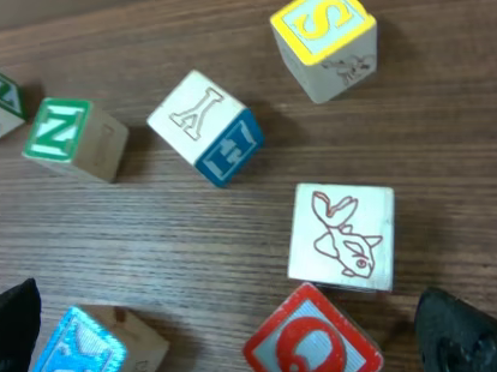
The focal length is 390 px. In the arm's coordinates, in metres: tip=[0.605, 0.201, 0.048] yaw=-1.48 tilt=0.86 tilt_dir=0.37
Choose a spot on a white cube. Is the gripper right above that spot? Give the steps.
White cube: pixel (342, 237)
Spot straight below the gripper: (273, 311)
Error right in the picture: about 0.028 m
Error up in the picture: about 0.020 m
Picture right, in the arm's axes = (cos(yaw), sin(yaw)) = (cos(-1.48), sin(-1.48)) = (0.091, -0.996)
Picture up, in the arm's axes = (-sin(yaw), cos(yaw)) = (0.996, 0.091)
Move = error right * picture right + error up * picture up = 0.028 * (0.091, -0.996) + 0.020 * (0.996, 0.091) = (0.022, -0.026) m
New position = tip + move = (0.605, 0.201) + (0.022, -0.026) = (0.627, 0.175) m
Length of the move = sqrt(0.022^2 + (-0.026)^2) = 0.034 m
Lined up (within 0.02 m)? 0.034 >= 0.02, so no
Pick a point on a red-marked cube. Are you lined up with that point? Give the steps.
Red-marked cube: pixel (310, 343)
Spot straight below the gripper: (273, 311)
Error right in the picture: about 0.016 m
Error up in the picture: about -0.010 m
Picture right, in the arm's axes = (cos(yaw), sin(yaw)) = (cos(-1.48), sin(-1.48)) = (0.091, -0.996)
Picture up, in the arm's axes = (-sin(yaw), cos(yaw)) = (0.996, 0.091)
Move = error right * picture right + error up * picture up = 0.016 * (0.091, -0.996) + (-0.010) * (0.996, 0.091) = (-0.009, -0.017) m
New position = tip + move = (0.605, 0.201) + (-0.009, -0.017) = (0.596, 0.184) m
Length of the move = sqrt((-0.009)^2 + (-0.017)^2) = 0.019 m
Lined up (within 0.02 m)? 0.019 < 0.02, so yes
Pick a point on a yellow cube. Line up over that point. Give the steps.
Yellow cube: pixel (325, 33)
Spot straight below the gripper: (273, 311)
Error right in the picture: about 0.030 m
Error up in the picture: about 0.094 m
Picture right, in the arm's axes = (cos(yaw), sin(yaw)) = (cos(-1.48), sin(-1.48)) = (0.091, -0.996)
Picture up, in the arm's axes = (-sin(yaw), cos(yaw)) = (0.996, 0.091)
Move = error right * picture right + error up * picture up = 0.030 * (0.091, -0.996) + 0.094 * (0.996, 0.091) = (0.096, -0.021) m
New position = tip + move = (0.605, 0.201) + (0.096, -0.021) = (0.701, 0.180) m
Length of the move = sqrt(0.096^2 + (-0.021)^2) = 0.098 m
Lined up already (within 0.02 m)? 0.098 >= 0.02, so no
